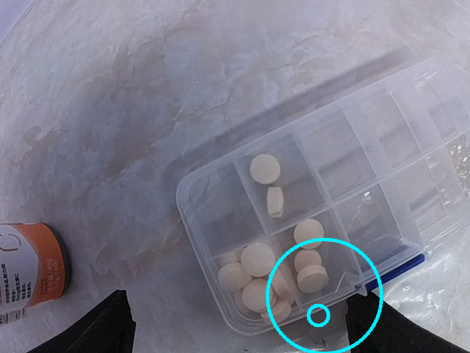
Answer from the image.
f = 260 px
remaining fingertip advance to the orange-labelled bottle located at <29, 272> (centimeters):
0.7
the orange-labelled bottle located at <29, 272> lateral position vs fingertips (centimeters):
left by 11.2
